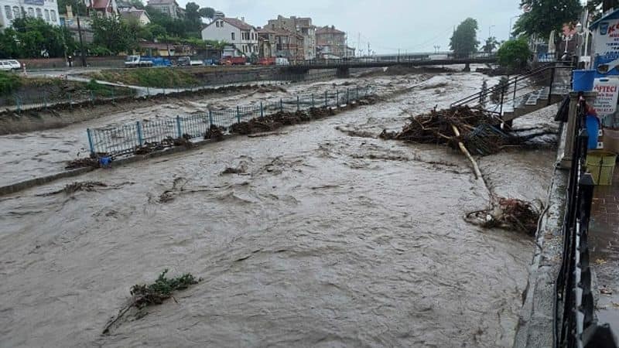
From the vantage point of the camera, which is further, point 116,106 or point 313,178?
point 116,106

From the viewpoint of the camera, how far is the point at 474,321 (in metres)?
6.66

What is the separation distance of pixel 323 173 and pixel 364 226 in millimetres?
5173

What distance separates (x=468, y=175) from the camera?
14.4 metres

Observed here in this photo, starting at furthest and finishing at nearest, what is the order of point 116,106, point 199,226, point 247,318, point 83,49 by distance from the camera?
point 83,49 > point 116,106 > point 199,226 > point 247,318

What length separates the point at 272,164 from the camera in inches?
664

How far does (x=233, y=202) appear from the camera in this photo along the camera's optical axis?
12.7 m

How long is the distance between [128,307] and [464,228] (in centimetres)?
717

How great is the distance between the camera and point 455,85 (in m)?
54.1

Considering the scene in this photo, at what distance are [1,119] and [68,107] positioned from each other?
4.86 m

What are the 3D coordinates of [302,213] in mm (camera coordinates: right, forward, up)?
(-192, 11531, -1022)

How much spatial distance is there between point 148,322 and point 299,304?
2.41 m

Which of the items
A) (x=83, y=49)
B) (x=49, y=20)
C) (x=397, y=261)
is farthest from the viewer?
(x=49, y=20)

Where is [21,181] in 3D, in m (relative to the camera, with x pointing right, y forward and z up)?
(-10.01, 15.32, -0.26)

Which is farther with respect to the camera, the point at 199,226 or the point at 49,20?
the point at 49,20

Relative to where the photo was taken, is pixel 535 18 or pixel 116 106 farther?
pixel 535 18

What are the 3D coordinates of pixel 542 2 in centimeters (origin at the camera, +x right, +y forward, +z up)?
(2269, 4303, 1672)

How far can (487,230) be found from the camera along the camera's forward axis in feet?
32.3

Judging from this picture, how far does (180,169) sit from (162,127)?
11.0 meters

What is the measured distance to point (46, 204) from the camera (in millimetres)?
13422

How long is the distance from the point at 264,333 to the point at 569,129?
848 cm

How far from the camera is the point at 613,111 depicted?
10250 mm

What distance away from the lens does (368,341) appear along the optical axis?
637 cm
